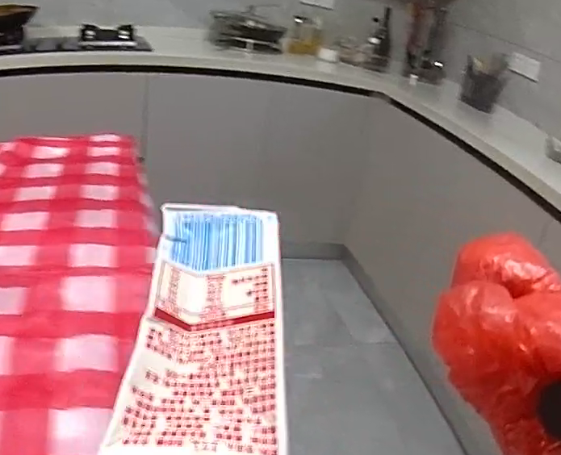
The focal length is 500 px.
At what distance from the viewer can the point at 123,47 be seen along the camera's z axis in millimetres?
1623

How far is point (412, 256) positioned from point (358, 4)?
1288 mm

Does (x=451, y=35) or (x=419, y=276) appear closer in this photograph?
(x=419, y=276)

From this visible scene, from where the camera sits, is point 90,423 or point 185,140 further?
point 185,140

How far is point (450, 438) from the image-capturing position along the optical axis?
1427 millimetres

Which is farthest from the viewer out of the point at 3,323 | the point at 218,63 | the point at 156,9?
the point at 156,9

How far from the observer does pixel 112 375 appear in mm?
245

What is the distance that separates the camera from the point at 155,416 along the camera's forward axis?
89 mm

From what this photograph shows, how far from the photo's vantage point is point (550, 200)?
112.8 centimetres

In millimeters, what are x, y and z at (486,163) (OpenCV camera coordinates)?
(606, -213, 1364)

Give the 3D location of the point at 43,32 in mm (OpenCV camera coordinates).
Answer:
(-903, -861, 1772)

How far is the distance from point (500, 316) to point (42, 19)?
218.7 centimetres

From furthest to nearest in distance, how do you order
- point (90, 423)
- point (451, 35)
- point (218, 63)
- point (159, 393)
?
point (451, 35) > point (218, 63) > point (90, 423) > point (159, 393)

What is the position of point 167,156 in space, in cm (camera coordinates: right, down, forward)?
(-39.5, -26.3, 174.5)

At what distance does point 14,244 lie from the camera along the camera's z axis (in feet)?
1.108

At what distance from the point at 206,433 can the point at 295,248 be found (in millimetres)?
2042

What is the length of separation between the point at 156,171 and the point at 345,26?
3.986ft

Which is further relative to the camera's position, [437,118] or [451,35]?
[451,35]

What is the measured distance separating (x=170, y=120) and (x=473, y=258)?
160.7cm

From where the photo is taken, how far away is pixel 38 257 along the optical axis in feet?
1.076

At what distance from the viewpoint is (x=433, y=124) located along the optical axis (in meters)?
1.613

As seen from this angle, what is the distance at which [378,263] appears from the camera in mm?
1932

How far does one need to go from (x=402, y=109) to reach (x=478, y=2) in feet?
2.903
